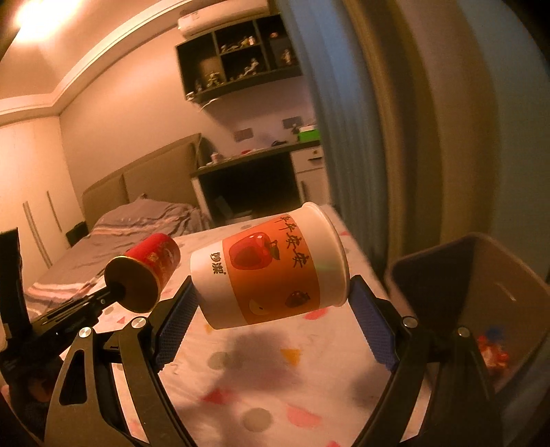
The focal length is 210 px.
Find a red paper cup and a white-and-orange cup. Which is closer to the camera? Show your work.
Red paper cup: at (146, 267), depth ≈ 15.2 cm
White-and-orange cup: at (283, 267), depth ≈ 9.7 cm
Depths: 9.7 < 15.2
Closer: white-and-orange cup
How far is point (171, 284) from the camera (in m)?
0.415
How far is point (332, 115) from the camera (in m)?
0.809
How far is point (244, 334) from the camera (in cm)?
26.0
